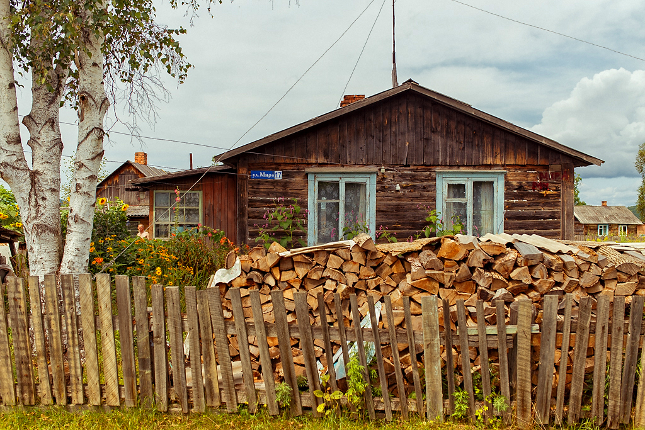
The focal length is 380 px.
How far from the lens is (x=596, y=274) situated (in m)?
4.01

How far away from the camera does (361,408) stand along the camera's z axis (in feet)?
10.2

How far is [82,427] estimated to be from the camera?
310 centimetres

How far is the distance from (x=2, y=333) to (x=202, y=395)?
193cm

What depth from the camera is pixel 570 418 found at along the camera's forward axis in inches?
120

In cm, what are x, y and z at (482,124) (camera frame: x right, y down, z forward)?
(378, -214, 906)

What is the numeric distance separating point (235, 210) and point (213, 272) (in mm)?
3727

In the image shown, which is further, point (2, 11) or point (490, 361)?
point (2, 11)

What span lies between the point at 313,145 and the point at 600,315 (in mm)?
6902

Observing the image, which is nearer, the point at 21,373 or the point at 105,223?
the point at 21,373

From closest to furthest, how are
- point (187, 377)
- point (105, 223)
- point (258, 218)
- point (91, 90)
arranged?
point (187, 377) < point (91, 90) < point (105, 223) < point (258, 218)

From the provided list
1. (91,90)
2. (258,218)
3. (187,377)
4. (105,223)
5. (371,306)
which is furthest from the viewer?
(258,218)

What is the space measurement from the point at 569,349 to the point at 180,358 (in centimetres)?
342

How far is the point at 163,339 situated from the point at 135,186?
892 cm

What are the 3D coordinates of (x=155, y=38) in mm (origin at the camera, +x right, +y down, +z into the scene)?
(-2659, -2825, 6129)

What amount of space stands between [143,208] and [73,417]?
2562 centimetres

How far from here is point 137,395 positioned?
327 centimetres

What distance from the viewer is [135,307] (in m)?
3.05

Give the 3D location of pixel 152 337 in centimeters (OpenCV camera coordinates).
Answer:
(-144, 104, 326)

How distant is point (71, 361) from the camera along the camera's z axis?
127 inches

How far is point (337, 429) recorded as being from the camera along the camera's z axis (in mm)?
3012

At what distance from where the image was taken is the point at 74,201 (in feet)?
15.8
